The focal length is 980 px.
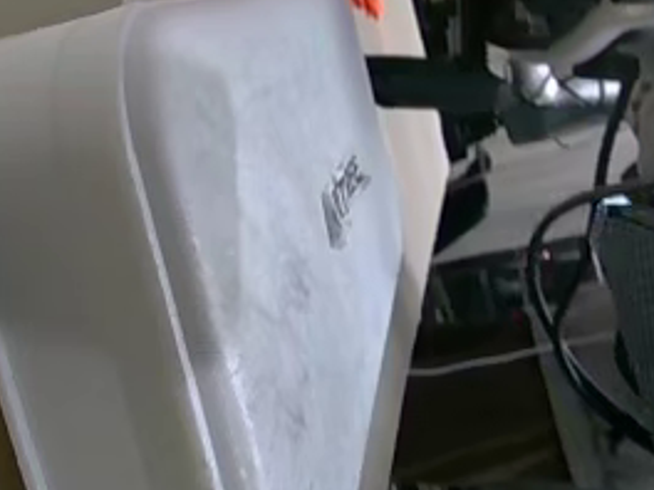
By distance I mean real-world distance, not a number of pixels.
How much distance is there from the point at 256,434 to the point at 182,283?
0.020 meters

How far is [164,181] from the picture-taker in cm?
9.1

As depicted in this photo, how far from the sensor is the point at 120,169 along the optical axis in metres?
0.089

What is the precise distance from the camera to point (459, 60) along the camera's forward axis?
13.73 inches

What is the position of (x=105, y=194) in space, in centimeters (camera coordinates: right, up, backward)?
(-2.1, 0.5, -9.0)

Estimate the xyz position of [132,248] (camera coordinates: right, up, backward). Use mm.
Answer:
(-18, 0, -91)

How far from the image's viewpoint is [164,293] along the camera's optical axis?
93mm

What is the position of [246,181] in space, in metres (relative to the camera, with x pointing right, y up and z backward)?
(-0.010, 0.007, -0.114)

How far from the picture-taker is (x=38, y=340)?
0.095 metres

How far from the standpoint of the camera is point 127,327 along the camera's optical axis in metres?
0.094

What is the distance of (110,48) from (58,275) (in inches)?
0.89

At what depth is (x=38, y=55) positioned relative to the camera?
0.304 feet

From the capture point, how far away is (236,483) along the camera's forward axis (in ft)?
0.332

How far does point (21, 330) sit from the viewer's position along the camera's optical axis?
9.5 centimetres
